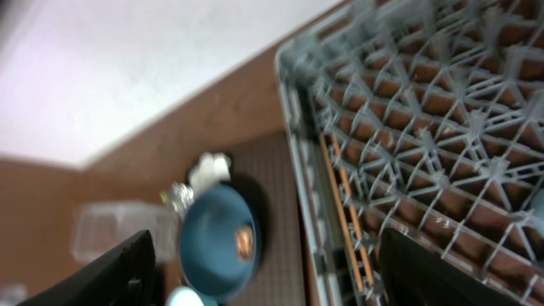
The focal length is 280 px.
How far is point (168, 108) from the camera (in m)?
0.779
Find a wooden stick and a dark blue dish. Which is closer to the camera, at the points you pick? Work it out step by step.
Wooden stick: pixel (355, 219), depth: about 39.5 cm
Dark blue dish: pixel (218, 274), depth: about 53.8 cm
Compare the depths: 39.5 < 53.8
Answer: wooden stick
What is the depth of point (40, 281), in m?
0.889
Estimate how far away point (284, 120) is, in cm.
54.3
